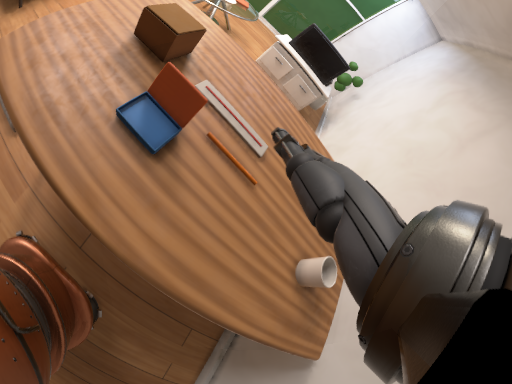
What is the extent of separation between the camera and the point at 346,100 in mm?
2798

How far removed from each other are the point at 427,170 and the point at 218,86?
1.172 meters

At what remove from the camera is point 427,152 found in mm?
941

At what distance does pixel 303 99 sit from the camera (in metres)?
2.221

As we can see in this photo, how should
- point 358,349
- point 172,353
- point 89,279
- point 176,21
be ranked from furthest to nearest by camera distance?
point 172,353
point 89,279
point 358,349
point 176,21

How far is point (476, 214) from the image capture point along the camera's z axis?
2.9cm

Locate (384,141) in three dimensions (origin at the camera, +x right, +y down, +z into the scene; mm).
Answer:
(1046, -411, 1376)

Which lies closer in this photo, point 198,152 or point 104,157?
point 104,157

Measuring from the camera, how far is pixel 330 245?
70.6 cm

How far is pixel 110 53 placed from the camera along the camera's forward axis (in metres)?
0.335

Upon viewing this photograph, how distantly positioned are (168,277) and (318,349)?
568 millimetres

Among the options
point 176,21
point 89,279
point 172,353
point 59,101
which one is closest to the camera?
point 59,101

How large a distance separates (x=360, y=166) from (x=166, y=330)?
1.704 m

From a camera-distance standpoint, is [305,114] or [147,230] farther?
[305,114]

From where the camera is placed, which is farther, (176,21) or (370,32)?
(370,32)

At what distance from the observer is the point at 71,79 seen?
26.2cm

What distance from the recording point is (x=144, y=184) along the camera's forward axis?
0.347 meters

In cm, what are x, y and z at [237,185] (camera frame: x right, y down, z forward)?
(-4.6, -1.6, 49.8)

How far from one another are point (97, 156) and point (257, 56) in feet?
8.644

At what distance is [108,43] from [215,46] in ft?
1.288

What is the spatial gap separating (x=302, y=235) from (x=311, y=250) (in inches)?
2.58

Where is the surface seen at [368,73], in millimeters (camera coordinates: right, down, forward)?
(2070, -2180, 2859)

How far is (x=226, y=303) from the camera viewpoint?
386 millimetres
